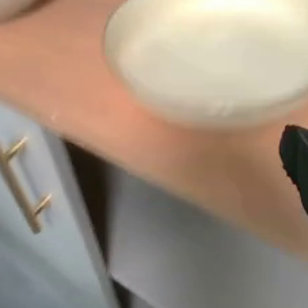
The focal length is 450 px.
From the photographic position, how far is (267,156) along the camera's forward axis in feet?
0.829

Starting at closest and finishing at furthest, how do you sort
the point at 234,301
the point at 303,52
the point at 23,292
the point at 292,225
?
1. the point at 292,225
2. the point at 303,52
3. the point at 234,301
4. the point at 23,292

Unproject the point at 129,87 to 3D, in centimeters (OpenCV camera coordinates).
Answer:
(-1.4, -3.8, 25.6)

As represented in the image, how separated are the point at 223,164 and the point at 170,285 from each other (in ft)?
1.277

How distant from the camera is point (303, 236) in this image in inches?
8.77

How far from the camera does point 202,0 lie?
1.036 feet

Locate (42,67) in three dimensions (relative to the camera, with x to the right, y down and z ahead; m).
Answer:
(-0.078, -0.061, 0.305)

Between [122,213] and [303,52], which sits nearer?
[303,52]

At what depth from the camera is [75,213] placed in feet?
1.470

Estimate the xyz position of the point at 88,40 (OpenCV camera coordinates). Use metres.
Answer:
(-0.048, -0.084, 0.325)

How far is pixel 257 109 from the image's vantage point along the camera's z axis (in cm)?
24.8

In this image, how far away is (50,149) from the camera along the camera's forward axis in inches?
14.28

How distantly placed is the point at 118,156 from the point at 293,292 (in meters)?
0.416

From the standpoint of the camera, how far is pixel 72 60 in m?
0.309

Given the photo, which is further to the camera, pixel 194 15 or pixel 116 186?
pixel 116 186

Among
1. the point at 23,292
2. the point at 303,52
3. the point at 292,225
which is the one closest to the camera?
the point at 292,225

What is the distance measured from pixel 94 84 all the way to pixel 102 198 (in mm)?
405

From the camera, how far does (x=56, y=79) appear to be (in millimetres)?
296

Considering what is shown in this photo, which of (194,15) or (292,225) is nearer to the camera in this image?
(292,225)

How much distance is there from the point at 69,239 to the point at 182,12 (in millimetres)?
308

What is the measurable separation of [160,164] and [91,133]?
0.153 ft

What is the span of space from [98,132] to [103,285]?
1.279ft

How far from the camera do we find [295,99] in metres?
0.259
